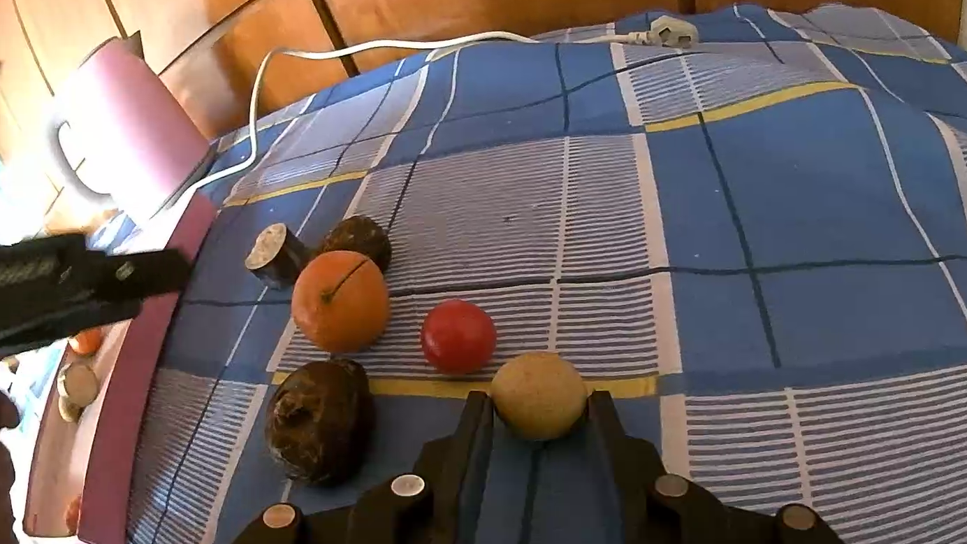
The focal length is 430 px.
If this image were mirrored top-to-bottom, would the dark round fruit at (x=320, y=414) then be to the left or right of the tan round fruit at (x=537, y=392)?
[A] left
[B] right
A
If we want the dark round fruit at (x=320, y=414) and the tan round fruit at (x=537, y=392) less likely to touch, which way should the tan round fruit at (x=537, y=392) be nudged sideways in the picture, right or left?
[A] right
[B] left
A
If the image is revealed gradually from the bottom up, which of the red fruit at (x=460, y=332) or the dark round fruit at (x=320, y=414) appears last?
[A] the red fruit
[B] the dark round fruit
A
